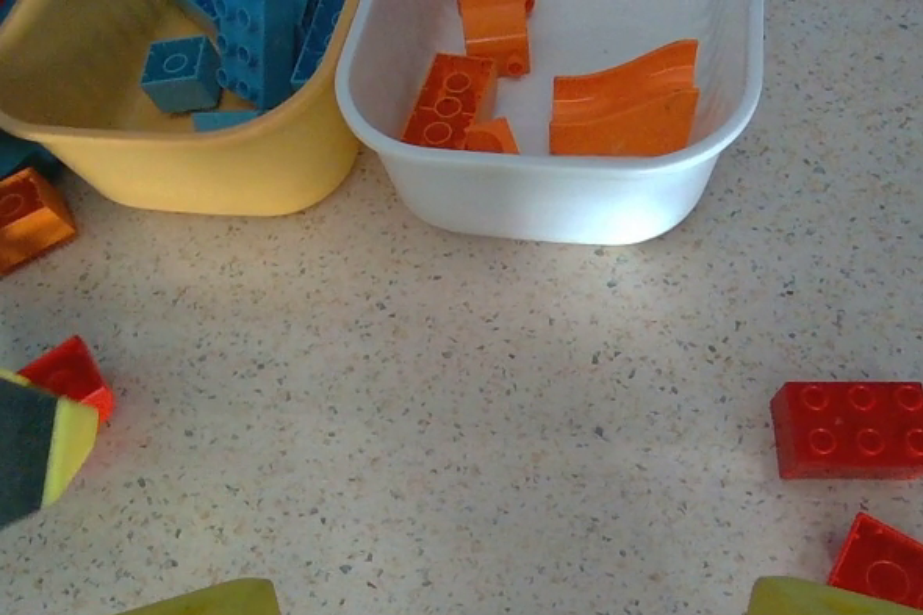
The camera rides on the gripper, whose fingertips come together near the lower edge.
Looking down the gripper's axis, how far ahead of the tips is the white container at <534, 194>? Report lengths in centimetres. Looks like 17.1 centimetres.
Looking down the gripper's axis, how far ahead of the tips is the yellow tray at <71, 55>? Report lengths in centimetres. Looks like 27.2 centimetres.
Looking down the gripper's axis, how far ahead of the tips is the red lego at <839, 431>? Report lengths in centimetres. Looks like 11.5 centimetres.
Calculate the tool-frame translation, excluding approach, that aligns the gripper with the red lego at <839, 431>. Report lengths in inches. In gripper coordinates, pointing the fingers straight at the red lego at <839, 431> calls for a shift of 4.5 inches to the right and 1.4 inches down.
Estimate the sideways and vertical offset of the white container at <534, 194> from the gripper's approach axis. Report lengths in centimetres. Go 1.0 centimetres to the right and 3.3 centimetres up.
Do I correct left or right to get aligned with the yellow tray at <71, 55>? My answer: left.
